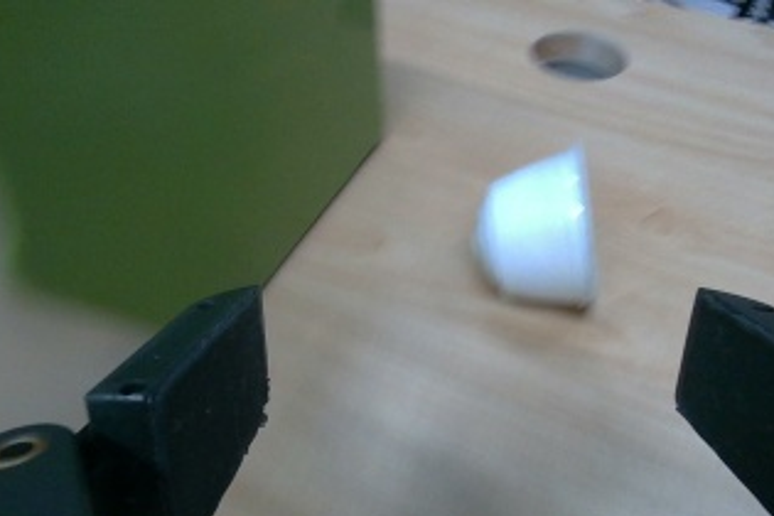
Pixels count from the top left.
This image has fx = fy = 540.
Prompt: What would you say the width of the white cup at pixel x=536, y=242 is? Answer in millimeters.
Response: The span of the white cup at pixel x=536, y=242 from edge to edge is 37 millimeters.

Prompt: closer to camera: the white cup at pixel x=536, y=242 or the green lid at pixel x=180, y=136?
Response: In this photo, of the white cup at pixel x=536, y=242 and the green lid at pixel x=180, y=136, the one closer to the camera is the green lid.

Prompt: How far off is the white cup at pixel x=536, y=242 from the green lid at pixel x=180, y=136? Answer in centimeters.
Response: Straight-line distance, the green lid at pixel x=180, y=136 to the white cup at pixel x=536, y=242: 10.1 centimeters.

